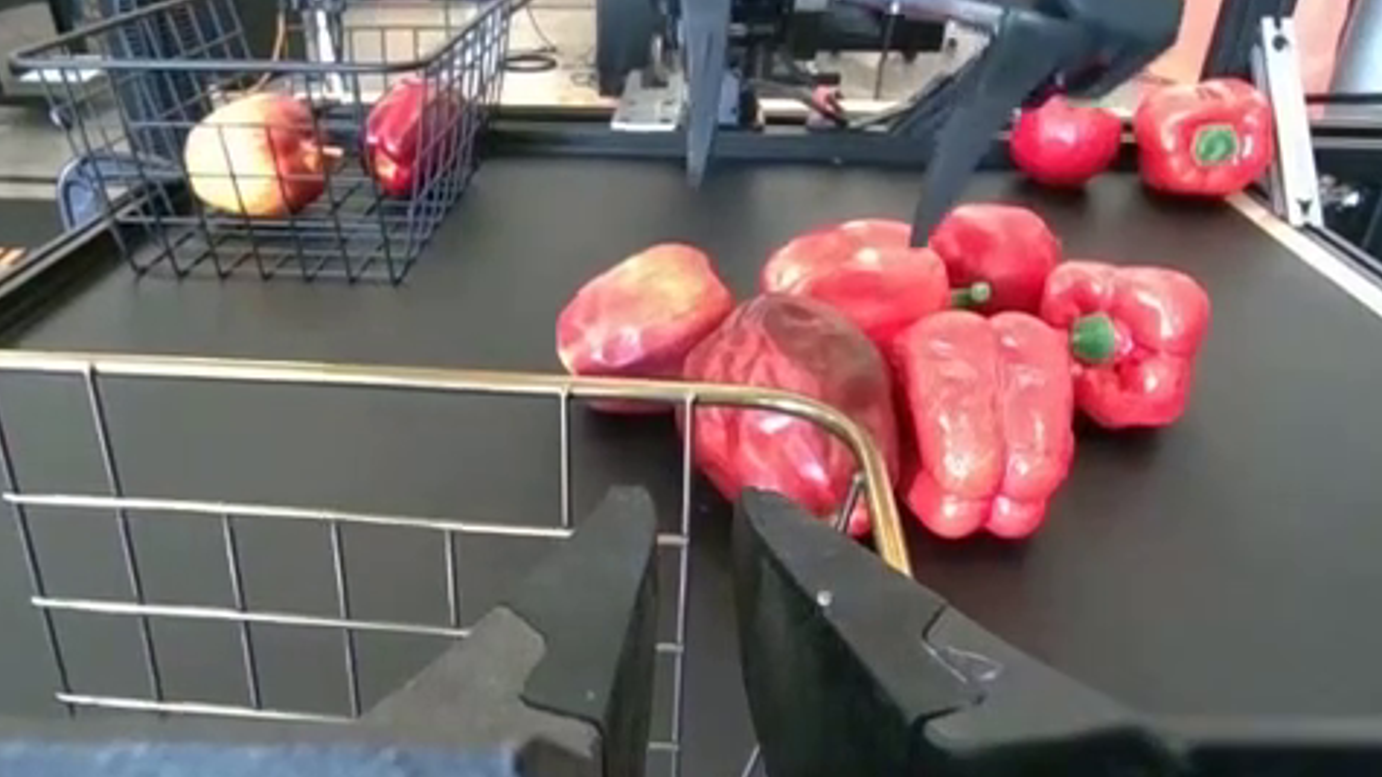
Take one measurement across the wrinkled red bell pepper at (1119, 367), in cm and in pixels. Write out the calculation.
Real size ≈ 6.5 cm
Edges: (1114, 427), (1128, 267)
Size in pixels = √((1128 - 1114)² + (427 - 267)²) = 161 px
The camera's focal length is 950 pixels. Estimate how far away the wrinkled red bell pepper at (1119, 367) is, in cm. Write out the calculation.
Distance = focal length × real size / size in pixels = 950 × 6.5 / 161 = 38.4 cm
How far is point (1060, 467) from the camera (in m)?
0.312
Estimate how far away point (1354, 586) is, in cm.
31.4
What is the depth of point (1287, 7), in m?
0.644
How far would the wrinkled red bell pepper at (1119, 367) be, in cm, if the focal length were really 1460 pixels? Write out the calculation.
Distance = focal length × real size / size in pixels = 1460 × 6.5 / 161 = 58.9 cm
